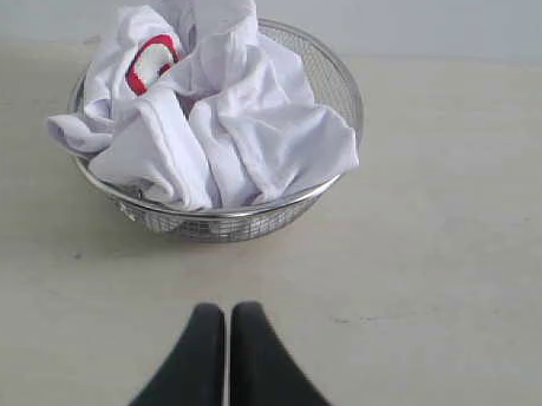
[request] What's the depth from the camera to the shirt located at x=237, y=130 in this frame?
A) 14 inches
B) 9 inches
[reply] A) 14 inches
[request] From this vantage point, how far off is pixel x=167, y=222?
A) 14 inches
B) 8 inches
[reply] A) 14 inches
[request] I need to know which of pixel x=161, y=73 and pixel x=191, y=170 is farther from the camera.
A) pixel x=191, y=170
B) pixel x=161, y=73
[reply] B) pixel x=161, y=73
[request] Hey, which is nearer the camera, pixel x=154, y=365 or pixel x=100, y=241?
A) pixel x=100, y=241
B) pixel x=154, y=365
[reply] B) pixel x=154, y=365
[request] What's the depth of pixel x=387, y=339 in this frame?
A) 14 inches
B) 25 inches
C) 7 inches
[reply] A) 14 inches
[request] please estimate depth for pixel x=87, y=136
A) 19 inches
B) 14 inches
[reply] B) 14 inches
